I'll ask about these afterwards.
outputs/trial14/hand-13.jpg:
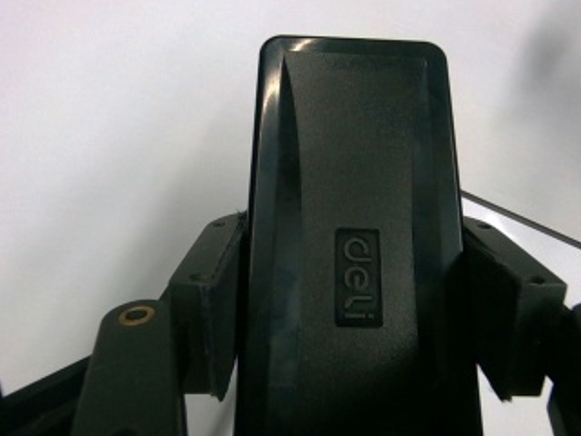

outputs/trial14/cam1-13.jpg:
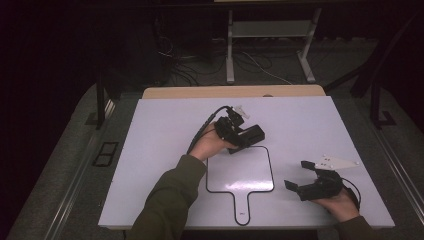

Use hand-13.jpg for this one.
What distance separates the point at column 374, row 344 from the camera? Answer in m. around 0.073 m
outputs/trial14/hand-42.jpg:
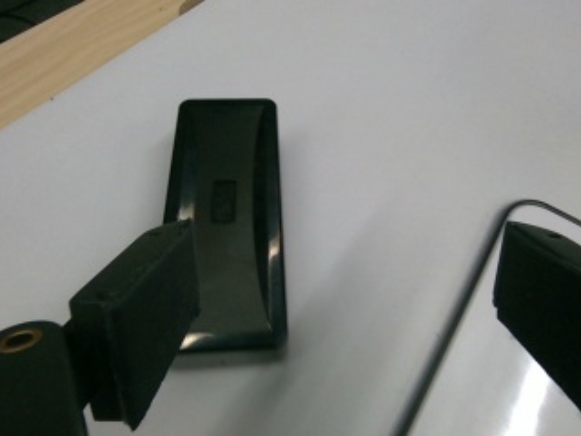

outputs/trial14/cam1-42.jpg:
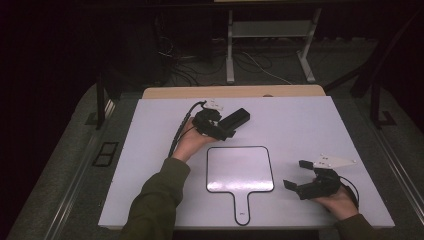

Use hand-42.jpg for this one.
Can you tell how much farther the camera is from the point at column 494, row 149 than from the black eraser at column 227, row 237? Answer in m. around 0.064 m
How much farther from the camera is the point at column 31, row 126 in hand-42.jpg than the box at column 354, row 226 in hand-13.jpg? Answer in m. 0.153 m
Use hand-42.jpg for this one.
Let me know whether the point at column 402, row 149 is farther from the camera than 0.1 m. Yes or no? yes
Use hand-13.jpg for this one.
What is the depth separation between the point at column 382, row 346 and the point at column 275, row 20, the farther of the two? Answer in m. around 0.158 m
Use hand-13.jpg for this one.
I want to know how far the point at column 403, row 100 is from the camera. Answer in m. around 0.088 m
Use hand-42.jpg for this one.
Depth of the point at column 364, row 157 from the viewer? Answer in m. around 0.225 m
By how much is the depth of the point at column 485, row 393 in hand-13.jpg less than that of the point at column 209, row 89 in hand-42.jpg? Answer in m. 0.097 m
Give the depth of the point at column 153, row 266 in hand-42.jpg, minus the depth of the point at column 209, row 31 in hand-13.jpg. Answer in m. -0.147 m
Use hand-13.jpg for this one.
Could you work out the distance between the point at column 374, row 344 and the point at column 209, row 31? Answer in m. around 0.208 m
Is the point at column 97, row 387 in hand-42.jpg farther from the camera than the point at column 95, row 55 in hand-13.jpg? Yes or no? no
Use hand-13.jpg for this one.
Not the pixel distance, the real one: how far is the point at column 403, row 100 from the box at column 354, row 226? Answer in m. around 0.032 m
